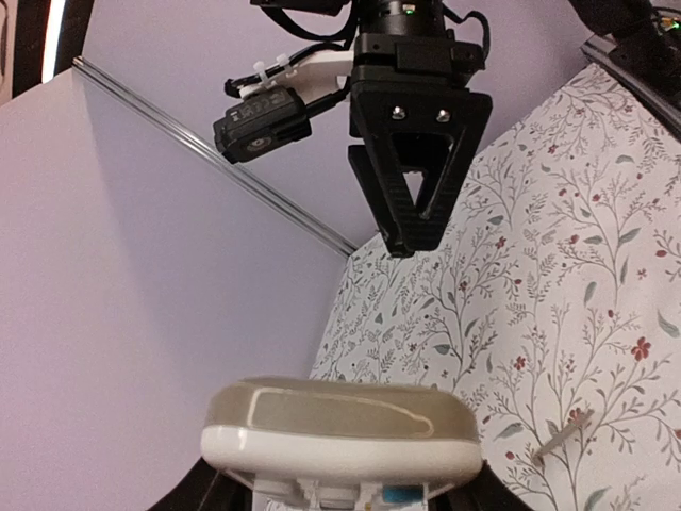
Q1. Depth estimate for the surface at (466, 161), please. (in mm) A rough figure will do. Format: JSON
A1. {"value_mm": 158}

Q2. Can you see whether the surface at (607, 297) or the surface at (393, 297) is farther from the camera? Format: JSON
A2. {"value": "surface at (393, 297)"}

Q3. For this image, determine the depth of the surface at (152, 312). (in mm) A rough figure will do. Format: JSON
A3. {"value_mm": 600}

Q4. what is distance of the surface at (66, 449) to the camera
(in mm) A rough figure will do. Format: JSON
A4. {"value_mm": 394}

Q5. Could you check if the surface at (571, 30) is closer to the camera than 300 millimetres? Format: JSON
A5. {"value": false}

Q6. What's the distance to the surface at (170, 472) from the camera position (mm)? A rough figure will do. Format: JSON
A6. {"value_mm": 475}

